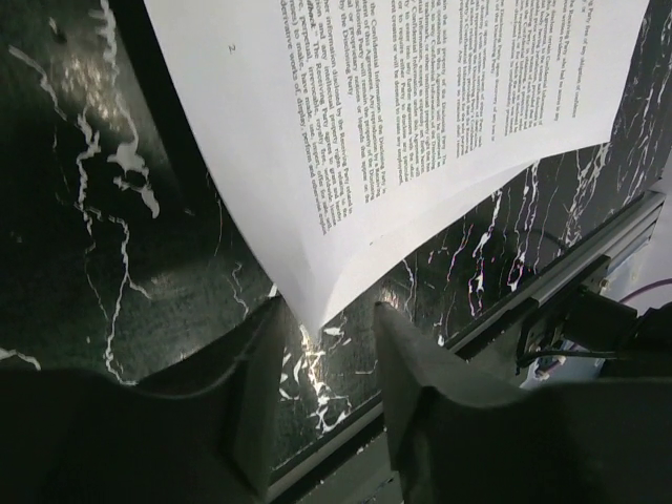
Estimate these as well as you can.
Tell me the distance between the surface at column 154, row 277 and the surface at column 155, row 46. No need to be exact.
0.08 m

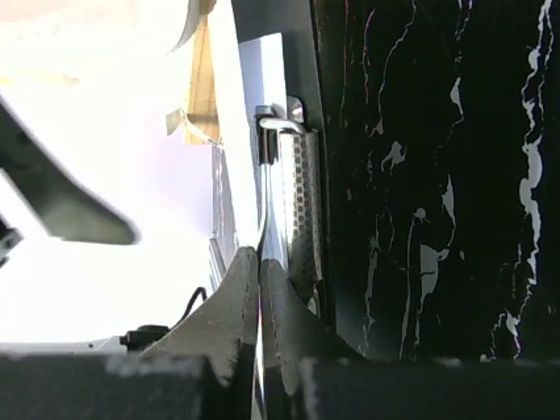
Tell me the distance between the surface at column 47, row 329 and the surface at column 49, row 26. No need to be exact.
0.67 m

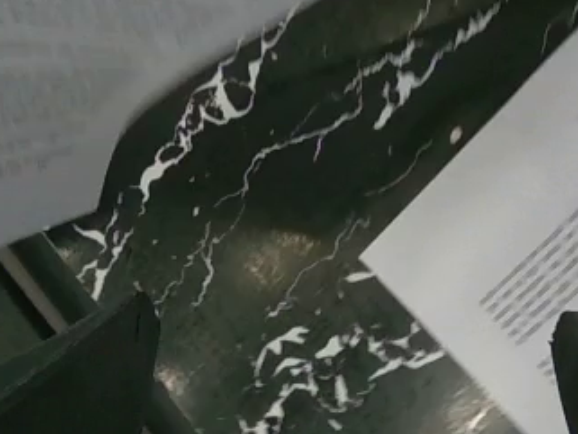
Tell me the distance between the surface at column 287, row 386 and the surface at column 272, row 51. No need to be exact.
0.15 m

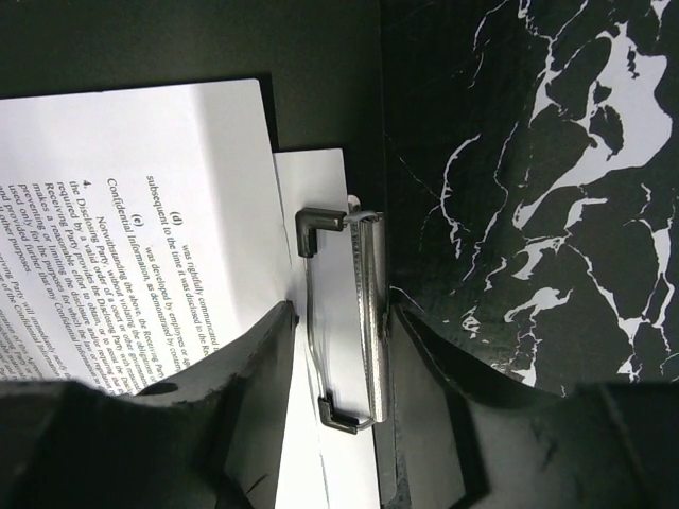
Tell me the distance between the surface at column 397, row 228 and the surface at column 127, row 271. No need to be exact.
0.10 m

